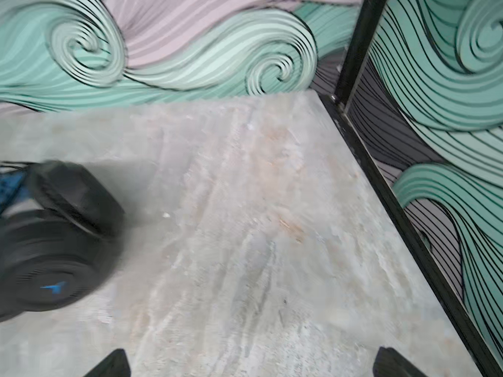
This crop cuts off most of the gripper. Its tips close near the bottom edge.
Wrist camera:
In the direction the gripper is pointing, how far off is the black headphones at (3, 260)? In millimetres, please. No need to be exact. Leave out the unit.

116

Is the black headphones at (3, 260) on the gripper's right or left side?

left

